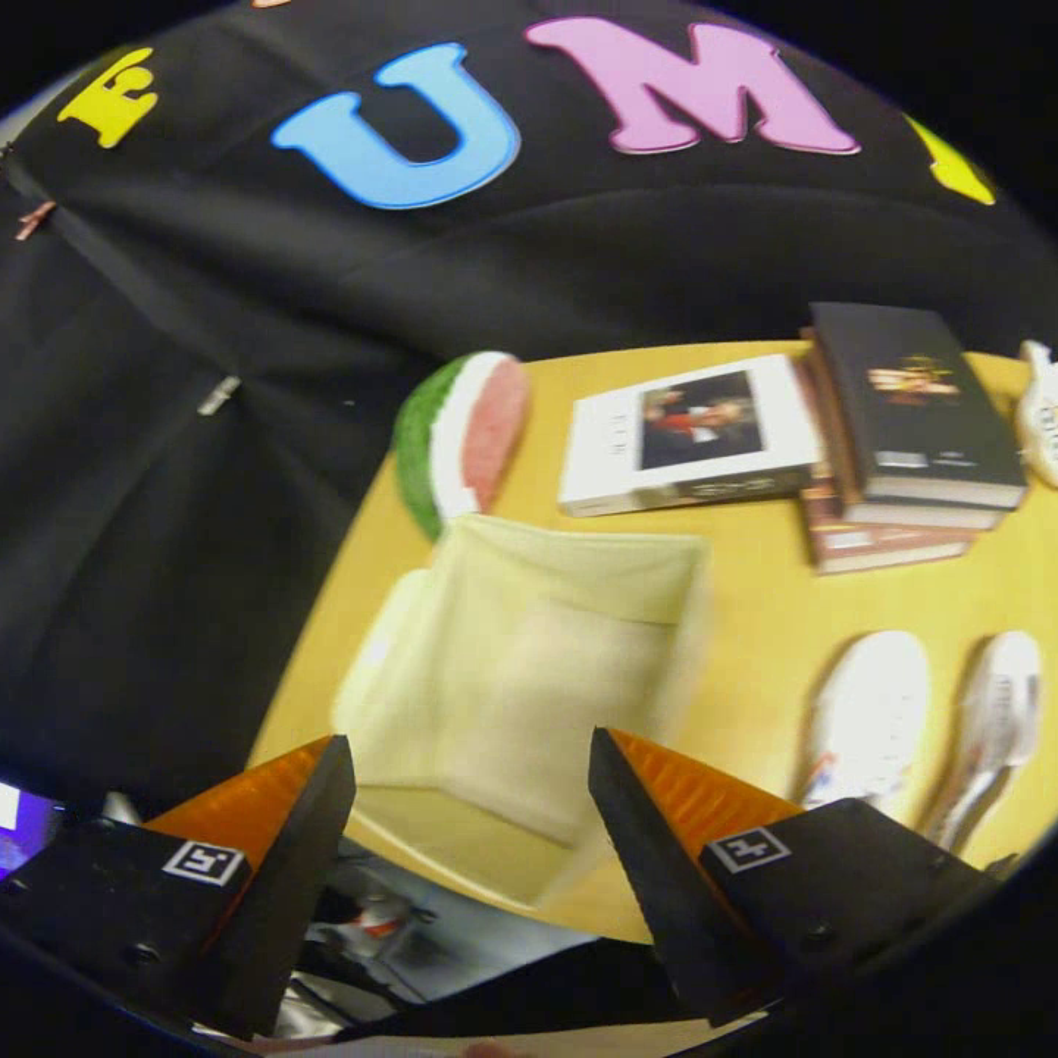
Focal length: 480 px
Which vertical edge of the picture, right or left, is nearest to the white book?
Right

Suppose the photo fades out column by column, beginning on the left. Is the white book gone before the middle of the picture?
No

